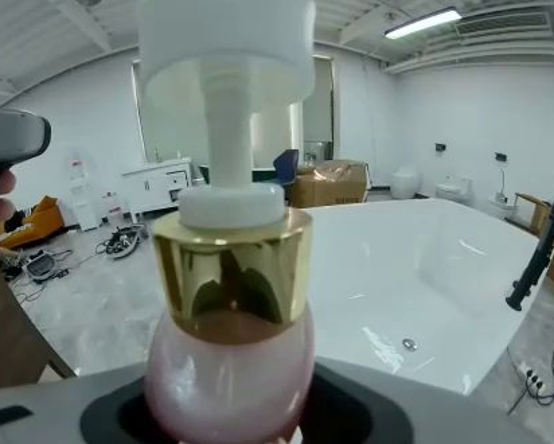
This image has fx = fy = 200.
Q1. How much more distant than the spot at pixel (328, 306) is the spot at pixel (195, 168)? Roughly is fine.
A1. around 2.5 m

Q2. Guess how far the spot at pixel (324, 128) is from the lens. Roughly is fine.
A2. around 4.0 m

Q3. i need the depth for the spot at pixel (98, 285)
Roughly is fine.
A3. around 1.2 m

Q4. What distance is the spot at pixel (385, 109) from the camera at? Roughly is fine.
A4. around 4.1 m

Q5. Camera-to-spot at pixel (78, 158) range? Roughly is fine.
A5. around 2.5 m

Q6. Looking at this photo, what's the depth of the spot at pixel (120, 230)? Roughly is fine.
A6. around 1.9 m

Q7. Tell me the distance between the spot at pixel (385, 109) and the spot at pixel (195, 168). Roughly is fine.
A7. around 4.1 m

